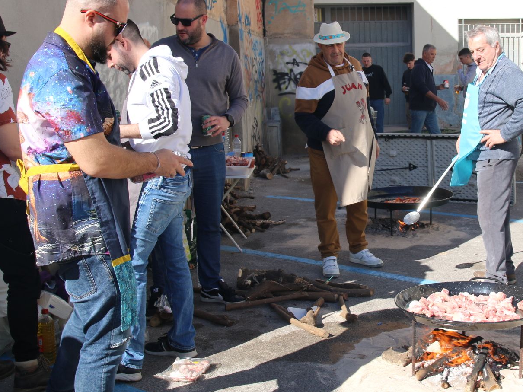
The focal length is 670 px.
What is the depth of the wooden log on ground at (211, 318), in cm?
462.1
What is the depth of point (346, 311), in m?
4.68
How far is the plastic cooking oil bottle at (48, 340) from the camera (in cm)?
395.9
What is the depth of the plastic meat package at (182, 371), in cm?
382.8
